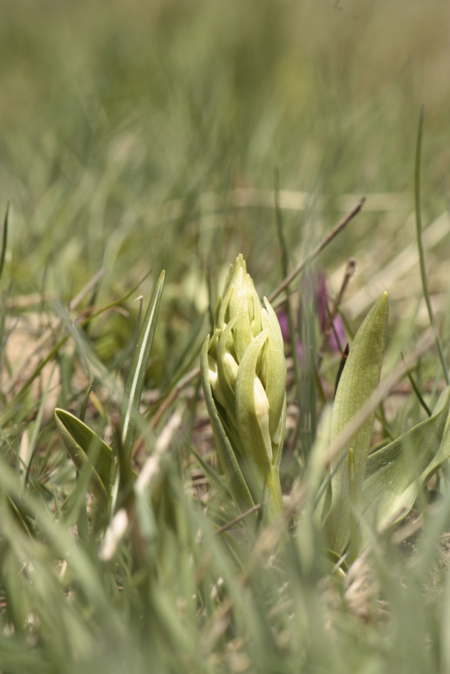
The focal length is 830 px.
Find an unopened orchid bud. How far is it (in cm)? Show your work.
Position in the image: (246, 392)
Endpoints: (239, 255), (253, 503)
Size in pixels = √((253 − 239)² + (503 − 255)²) = 248 px
True size ≈ 5.2 cm
Distance from the camera = focal length × true size / size in pixels = 830 × 5.2 / 248 = 17.4 cm
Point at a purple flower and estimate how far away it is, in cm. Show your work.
Position in the image: (321, 316)
Endpoints: (310, 275), (332, 352)
Size in pixels = √((332 − 310)² + (352 − 275)²) = 80 px
True size ≈ 2.5 cm
Distance from the camera = focal length × true size / size in pixels = 830 × 2.5 / 80 = 25.9 cm
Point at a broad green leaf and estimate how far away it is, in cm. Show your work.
Position in the image: (345, 410)
Endpoints: (333, 549), (382, 294)
Size in pixels = √((382 − 333)² + (549 − 294)²) = 260 px
True size ≈ 5.5 cm
Distance from the camera = focal length × true size / size in pixels = 830 × 5.5 / 260 = 17.6 cm
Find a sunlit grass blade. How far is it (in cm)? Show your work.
Position in the image: (139, 369)
Endpoints: (127, 454), (163, 271)
Size in pixels = √((163 − 127)² + (454 − 271)²) = 187 px
True size ≈ 4.1 cm
Distance from the camera = focal length × true size / size in pixels = 830 × 4.1 / 187 = 18.2 cm
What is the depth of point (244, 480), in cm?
17.3
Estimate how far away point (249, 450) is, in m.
0.17
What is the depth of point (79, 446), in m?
0.18
